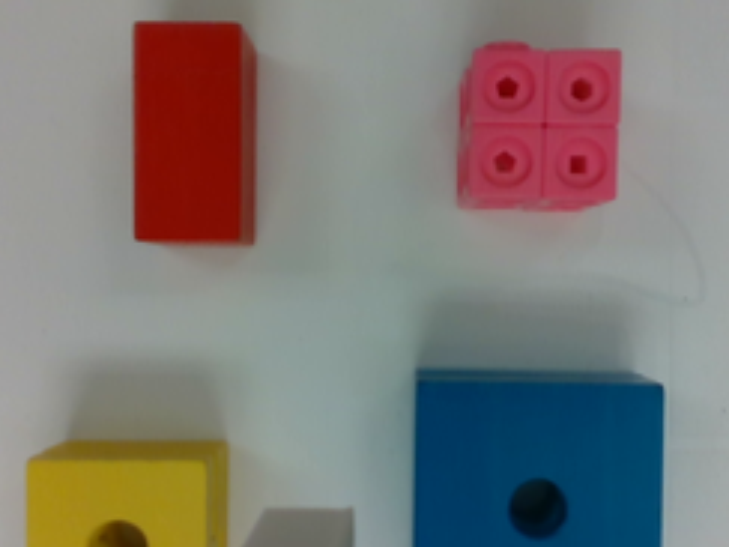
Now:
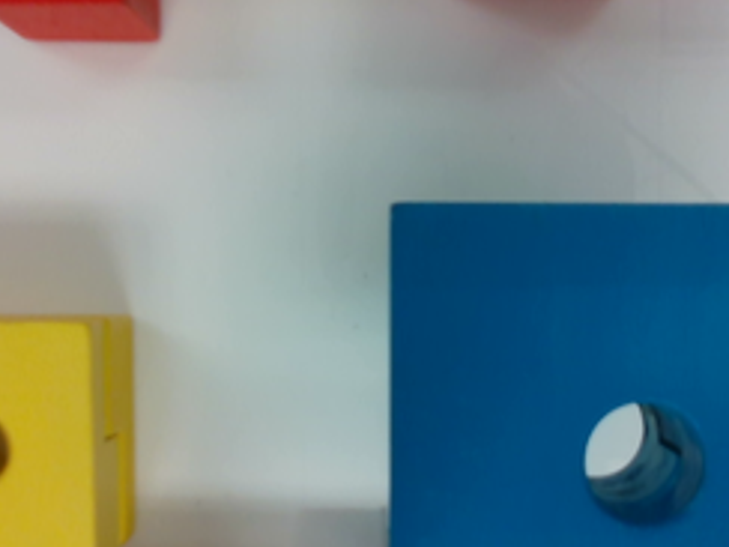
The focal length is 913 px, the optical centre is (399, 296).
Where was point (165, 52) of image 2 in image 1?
[258, 253]
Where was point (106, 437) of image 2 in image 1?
[211, 538]
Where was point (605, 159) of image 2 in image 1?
[580, 333]
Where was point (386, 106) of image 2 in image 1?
[418, 291]
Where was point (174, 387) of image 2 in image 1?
[257, 495]
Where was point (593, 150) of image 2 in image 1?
[571, 326]
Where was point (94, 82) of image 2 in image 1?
[205, 272]
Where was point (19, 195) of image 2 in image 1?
[148, 354]
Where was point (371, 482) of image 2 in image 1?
out of view
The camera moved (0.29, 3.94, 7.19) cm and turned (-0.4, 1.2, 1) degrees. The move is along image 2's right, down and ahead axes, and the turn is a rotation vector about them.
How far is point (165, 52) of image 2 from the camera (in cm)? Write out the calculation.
In image 1: (258, 253)
Lens distortion: small
Without the rotation = (258, 253) rotated by (0.4, -1.2, -1) degrees = (238, 249)
Disparity in y = 249 - 52 = 197 px
Pixels from centre = 249 - 296 = -47 px
Depth = (focal length * move down - pixels from centre * move ahead) / disparity = (913 * 3.94 - (-47) * 7.19) / 197 = (3597.22 - (-337.93)) / 197 = 3935.15 / 197 = 20.0 cm
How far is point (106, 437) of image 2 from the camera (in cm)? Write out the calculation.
In image 1: (211, 538)
Lens distortion: small
Without the rotation = (211, 538) rotated by (0.4, -1.2, -1) degrees = (196, 536)
Disparity in y = 536 - 437 = 99 px
Pixels from centre = 536 - 296 = 240 px
Depth = (focal length * move down - pixels from centre * move ahead) / disparity = (913 * 3.94 - 240 * 7.19) / 99 = (3597.22 - 1725.6) / 99 = 1871.62 / 99 = 18.9 cm
